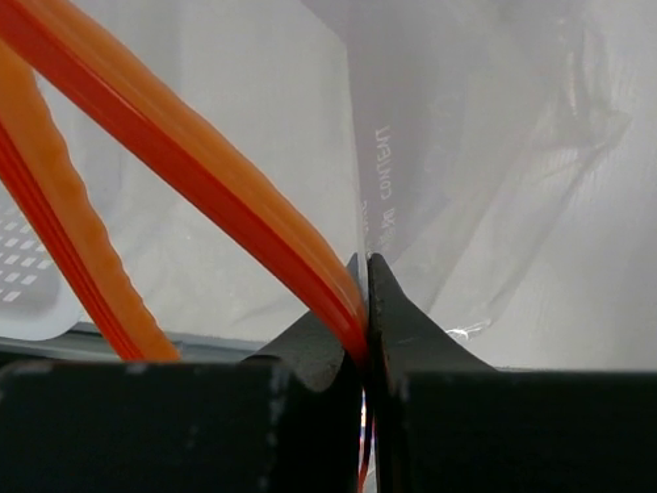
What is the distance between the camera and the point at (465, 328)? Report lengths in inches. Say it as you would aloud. fourteen inches
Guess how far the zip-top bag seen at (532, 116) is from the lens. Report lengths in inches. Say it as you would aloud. eleven inches
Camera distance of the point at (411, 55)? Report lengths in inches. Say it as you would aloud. eleven inches
